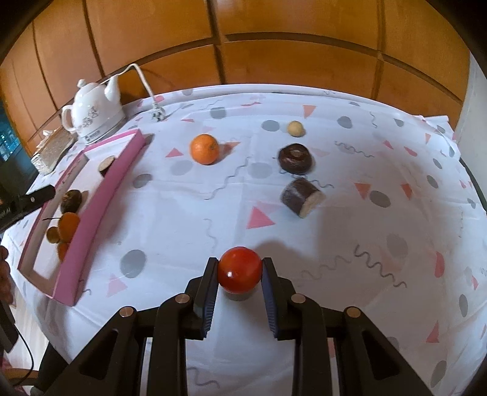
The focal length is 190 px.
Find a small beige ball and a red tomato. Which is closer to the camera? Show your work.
Small beige ball: pixel (296, 129), depth ≈ 25.6 cm
Red tomato: pixel (240, 269), depth ≈ 10.8 cm
Compare the depths: 10.8 < 25.6
Closer: red tomato
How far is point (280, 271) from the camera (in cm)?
14.6
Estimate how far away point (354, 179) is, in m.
0.203
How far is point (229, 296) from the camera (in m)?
0.136
